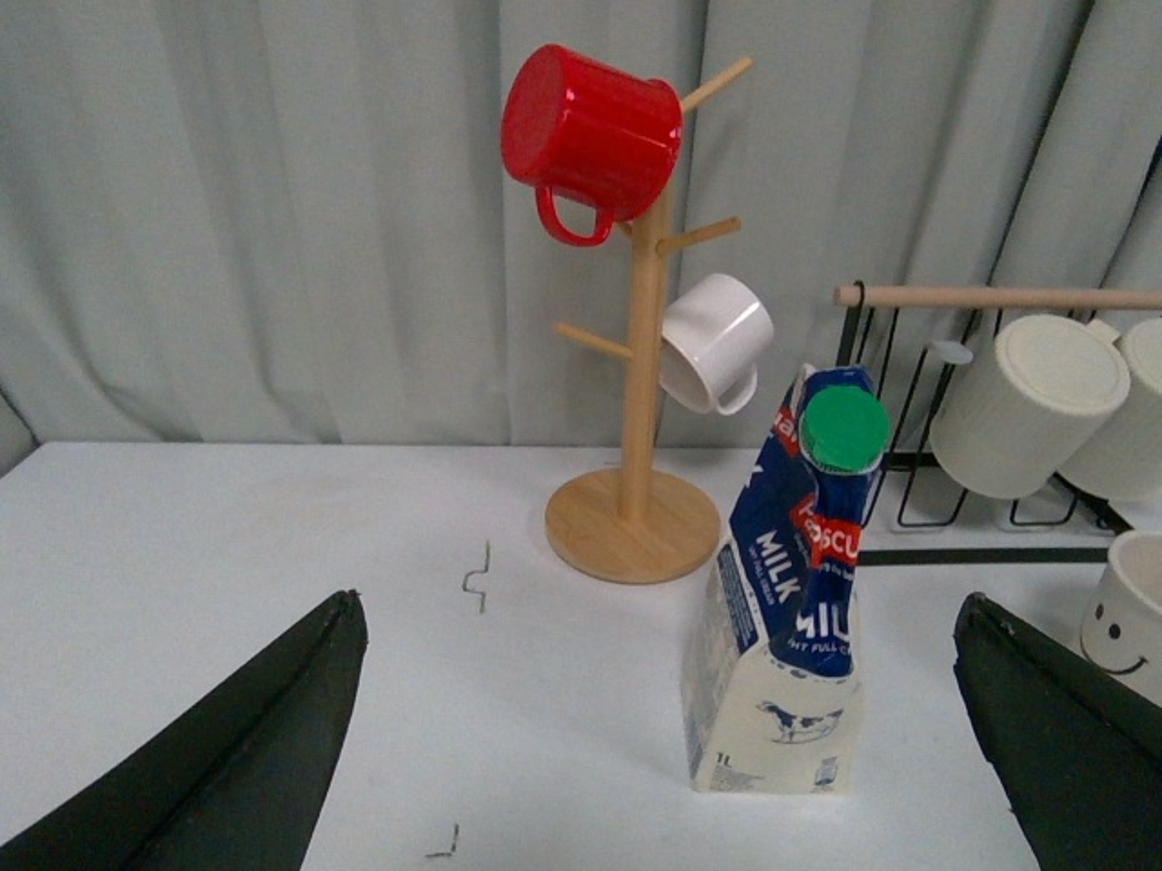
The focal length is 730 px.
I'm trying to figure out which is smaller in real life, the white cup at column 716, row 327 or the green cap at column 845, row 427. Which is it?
the green cap
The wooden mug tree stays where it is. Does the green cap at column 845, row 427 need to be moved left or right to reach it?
left
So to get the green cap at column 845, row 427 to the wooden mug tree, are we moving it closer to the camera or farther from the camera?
farther
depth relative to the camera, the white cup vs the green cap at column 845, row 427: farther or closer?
farther
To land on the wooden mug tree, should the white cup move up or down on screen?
down
